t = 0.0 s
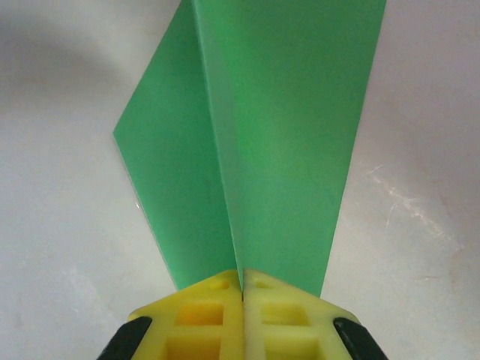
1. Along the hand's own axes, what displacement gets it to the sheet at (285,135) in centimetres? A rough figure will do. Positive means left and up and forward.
[-2, +3, +5]
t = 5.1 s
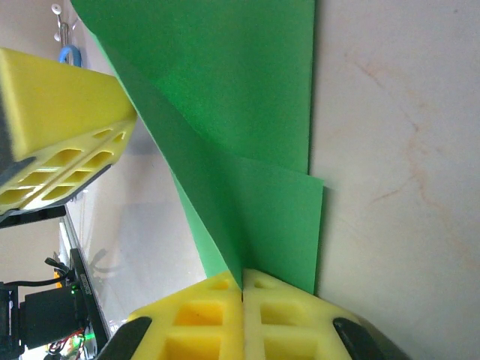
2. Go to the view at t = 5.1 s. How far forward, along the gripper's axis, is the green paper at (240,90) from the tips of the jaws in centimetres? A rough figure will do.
2
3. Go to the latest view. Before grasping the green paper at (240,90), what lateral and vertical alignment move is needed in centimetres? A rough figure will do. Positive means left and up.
[+0, +6]
